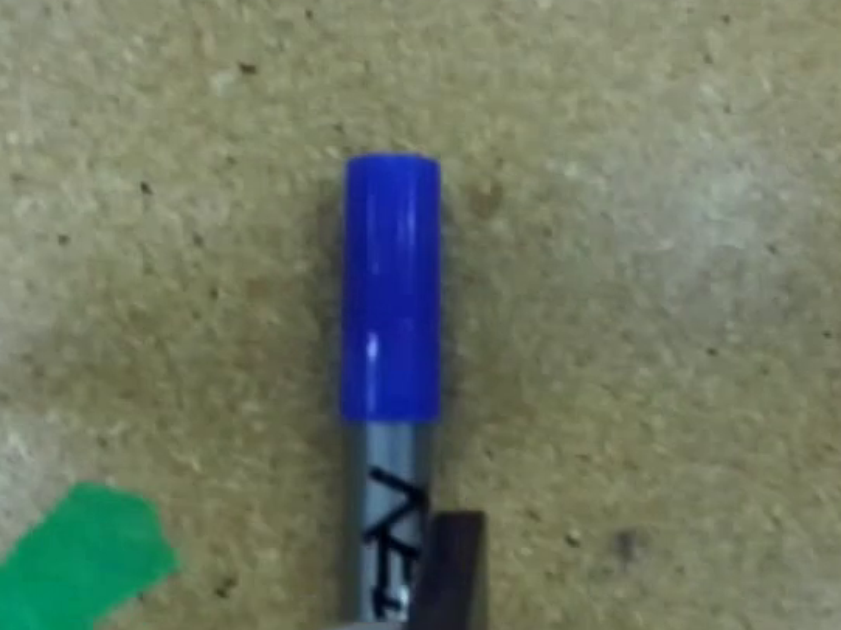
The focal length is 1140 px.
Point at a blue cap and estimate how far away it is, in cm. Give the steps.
Pixel: (393, 180)
Opposite edges: (390, 155), (390, 421)
Span in the image = 421 - 155 = 266 px
Actual span ≈ 4.4 cm
Depth = focal length × actual span / span in the image = 1140 × 4.4 / 266 = 18.9 cm
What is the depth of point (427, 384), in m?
0.196
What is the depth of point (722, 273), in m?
0.226
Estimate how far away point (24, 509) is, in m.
0.184
